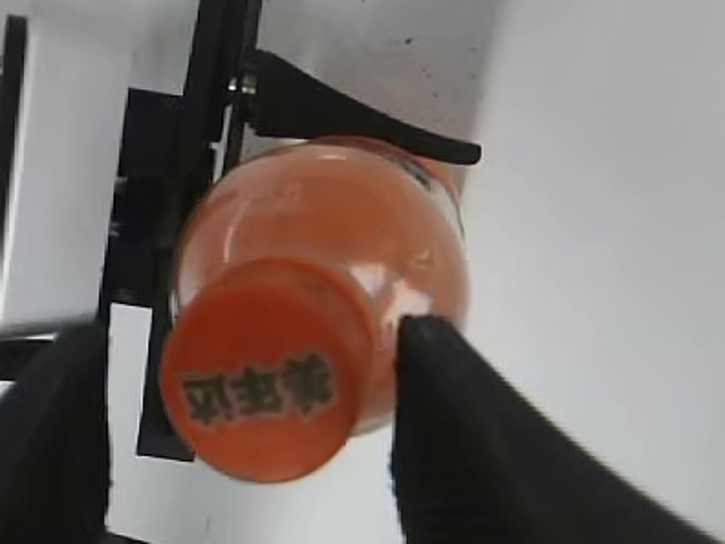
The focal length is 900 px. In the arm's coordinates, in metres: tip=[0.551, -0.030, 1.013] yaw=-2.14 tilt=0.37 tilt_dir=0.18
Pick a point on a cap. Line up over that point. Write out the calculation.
Cap: pixel (262, 381)
Where the gripper would land: (253, 387)
Error right in the image ≈ 0.001 m
Error up in the image ≈ 0.002 m
Image right, in the arm's axes = (cos(yaw), sin(yaw)) = (cos(-2.14), sin(-2.14)) = (-0.539, -0.842)
Image up, in the arm's axes = (-sin(yaw), cos(yaw)) = (0.842, -0.539)
Move = error right × image right + error up × image up = 0.001 × (-0.539, -0.842) + 0.002 × (0.842, -0.539) = (0.001, -0.002) m
Goal = tip + move = (0.551, -0.030) + (0.001, -0.002) = (0.552, -0.032) m
Length of the move = √(0.001² + (-0.002)²) = 0.002 m
Lined up to begin with (within 0.02 m)? 0.002 < 0.02, so yes
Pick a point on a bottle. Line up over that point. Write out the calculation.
Bottle: pixel (387, 222)
Where the gripper would land: (253, 387)
Error right in the image ≈ 0.014 m
Error up in the image ≈ 0.016 m
Image right, in the arm's axes = (cos(yaw), sin(yaw)) = (cos(-2.14), sin(-2.14)) = (-0.539, -0.842)
Image up, in the arm's axes = (-sin(yaw), cos(yaw)) = (0.842, -0.539)
Move = error right × image right + error up × image up = 0.014 × (-0.539, -0.842) + 0.016 × (0.842, -0.539) = (0.006, -0.020) m
Goal = tip + move = (0.551, -0.030) + (0.006, -0.020) = (0.557, -0.050) m
Length of the move = √(0.006² + (-0.020)²) = 0.021 m
Lined up to begin with (within 0.02 m)? 0.021 ≥ 0.02, so no
